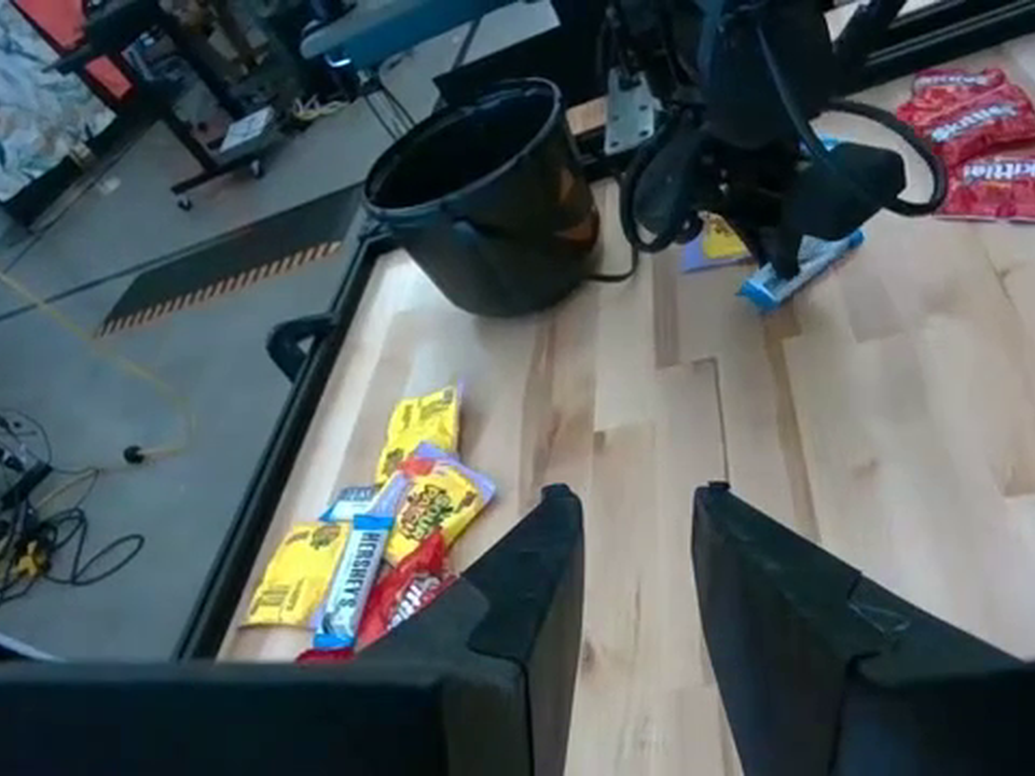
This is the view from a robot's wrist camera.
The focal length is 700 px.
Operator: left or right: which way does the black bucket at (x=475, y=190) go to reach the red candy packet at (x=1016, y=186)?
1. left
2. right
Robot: 2
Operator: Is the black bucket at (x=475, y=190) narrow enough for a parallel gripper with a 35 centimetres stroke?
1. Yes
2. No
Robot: 1
